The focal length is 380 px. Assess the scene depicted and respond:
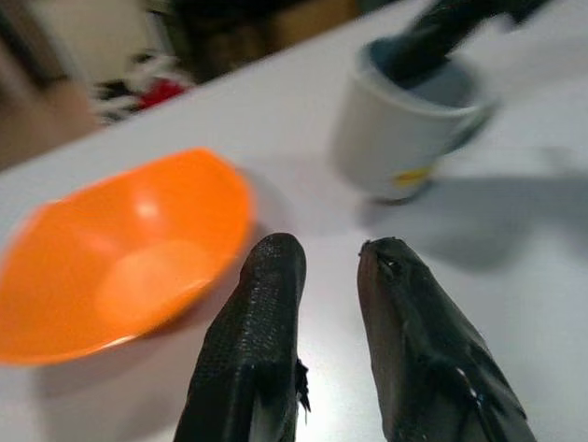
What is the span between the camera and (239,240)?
23.2cm

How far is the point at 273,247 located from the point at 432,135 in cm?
16.6

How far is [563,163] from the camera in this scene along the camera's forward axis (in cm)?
29.6

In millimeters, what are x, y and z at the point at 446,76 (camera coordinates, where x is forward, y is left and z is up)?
(240, -97, 92)

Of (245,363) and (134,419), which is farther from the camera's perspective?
(134,419)

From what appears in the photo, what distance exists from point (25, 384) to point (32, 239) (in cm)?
10.2

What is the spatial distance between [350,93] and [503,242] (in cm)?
14.2

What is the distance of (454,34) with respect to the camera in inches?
8.55

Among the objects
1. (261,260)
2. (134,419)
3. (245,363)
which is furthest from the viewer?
(134,419)

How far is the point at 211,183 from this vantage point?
0.298 metres

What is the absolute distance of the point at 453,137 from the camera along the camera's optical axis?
0.749 feet

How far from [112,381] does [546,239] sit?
28.7 centimetres

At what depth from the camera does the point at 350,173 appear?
0.257 meters

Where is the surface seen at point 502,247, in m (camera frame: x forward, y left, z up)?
(0.251, -0.139, -0.017)

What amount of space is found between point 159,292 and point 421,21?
25.1cm

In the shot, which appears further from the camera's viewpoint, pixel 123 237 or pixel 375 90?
pixel 123 237

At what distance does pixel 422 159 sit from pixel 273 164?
0.159 meters

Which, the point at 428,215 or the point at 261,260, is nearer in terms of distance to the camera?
the point at 261,260

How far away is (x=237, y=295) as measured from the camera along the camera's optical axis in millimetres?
70

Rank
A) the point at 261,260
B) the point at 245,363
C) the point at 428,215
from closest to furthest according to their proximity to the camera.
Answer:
the point at 245,363 → the point at 261,260 → the point at 428,215

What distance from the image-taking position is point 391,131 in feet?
0.715

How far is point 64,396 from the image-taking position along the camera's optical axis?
22.5 centimetres

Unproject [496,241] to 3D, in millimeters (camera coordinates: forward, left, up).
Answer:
(255, -137, -14)
